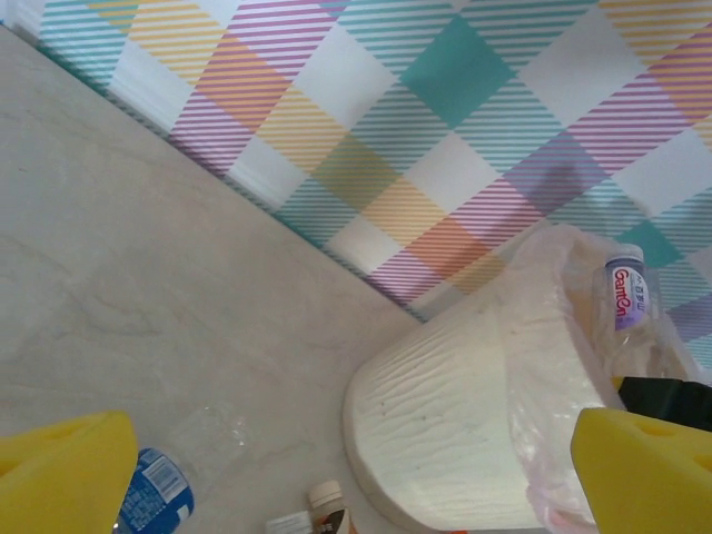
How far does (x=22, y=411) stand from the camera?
33.5cm

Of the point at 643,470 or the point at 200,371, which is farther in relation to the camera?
the point at 200,371

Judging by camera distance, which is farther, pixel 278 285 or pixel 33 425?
pixel 278 285

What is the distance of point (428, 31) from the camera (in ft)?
1.45

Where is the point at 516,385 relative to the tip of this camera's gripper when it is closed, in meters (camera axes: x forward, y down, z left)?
(0.242, 0.055, -0.128)

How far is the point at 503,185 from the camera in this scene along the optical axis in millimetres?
548

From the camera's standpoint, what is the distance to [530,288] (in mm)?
351

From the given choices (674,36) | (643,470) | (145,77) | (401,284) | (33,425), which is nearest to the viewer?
(643,470)

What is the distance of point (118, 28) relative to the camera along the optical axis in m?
0.49

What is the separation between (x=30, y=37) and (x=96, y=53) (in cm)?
7.9

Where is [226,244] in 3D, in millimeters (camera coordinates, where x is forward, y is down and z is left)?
(541, -30, 153)

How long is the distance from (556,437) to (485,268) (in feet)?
1.19

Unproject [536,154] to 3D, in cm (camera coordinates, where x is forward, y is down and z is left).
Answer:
(51.0, -13.4, -22.0)

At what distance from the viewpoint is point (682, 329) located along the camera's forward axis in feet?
2.19

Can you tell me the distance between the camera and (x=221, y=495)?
396 mm

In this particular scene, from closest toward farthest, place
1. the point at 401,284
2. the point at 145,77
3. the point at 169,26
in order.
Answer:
1. the point at 169,26
2. the point at 145,77
3. the point at 401,284

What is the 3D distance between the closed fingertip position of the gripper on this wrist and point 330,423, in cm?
44.2

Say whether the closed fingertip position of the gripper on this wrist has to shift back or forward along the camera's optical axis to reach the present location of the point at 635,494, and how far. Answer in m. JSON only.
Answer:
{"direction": "back", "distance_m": 0.018}

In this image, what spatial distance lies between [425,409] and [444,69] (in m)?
0.35

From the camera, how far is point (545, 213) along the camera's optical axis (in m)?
0.56

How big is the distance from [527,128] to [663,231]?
23.7cm

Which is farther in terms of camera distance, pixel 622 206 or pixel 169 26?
pixel 622 206

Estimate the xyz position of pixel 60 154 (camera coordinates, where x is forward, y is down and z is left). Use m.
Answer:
(0.459, -0.122, 0.307)

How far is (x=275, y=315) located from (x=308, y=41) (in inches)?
12.33

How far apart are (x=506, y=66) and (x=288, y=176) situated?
0.30 meters

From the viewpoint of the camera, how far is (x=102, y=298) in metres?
0.41

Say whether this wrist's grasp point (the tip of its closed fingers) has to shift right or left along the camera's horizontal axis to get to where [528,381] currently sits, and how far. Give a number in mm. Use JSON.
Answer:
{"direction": "right", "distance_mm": 134}
